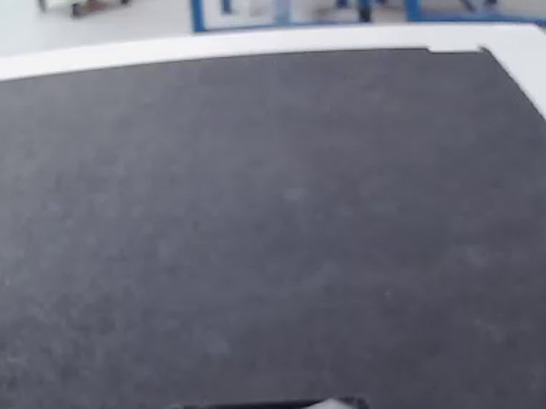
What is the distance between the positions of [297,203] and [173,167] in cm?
13.1

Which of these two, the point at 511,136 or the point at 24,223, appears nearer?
the point at 24,223

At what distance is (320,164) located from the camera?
2.113ft

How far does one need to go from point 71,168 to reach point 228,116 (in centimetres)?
16.8

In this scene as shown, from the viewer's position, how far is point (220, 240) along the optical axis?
0.542 m

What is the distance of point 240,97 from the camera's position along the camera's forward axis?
2.660 ft

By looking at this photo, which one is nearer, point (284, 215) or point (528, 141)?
point (284, 215)

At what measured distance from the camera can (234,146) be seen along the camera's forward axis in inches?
27.18

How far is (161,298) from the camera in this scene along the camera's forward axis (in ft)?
1.581

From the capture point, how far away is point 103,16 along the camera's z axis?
12.887 ft

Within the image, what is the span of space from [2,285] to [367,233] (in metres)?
0.253

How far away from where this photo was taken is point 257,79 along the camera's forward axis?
85.9 centimetres

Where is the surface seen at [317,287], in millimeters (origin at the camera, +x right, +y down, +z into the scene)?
(27, 51, 483)

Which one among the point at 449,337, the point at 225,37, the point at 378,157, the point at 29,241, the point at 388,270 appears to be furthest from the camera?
the point at 225,37

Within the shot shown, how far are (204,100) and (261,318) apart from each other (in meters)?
0.398

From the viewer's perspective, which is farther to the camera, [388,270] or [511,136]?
[511,136]

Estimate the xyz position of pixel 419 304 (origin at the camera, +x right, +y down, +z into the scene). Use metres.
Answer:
(0.087, 0.058, 0.458)

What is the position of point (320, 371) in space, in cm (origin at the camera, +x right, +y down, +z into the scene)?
(2.5, 8.8, 40.8)

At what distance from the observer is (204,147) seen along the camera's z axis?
0.695 meters

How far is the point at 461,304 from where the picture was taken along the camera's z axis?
1.487 ft

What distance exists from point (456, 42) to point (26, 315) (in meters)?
0.700

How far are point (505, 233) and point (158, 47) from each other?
631 millimetres

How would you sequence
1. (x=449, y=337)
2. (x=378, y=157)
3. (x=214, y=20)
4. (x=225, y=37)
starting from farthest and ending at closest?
(x=214, y=20), (x=225, y=37), (x=378, y=157), (x=449, y=337)
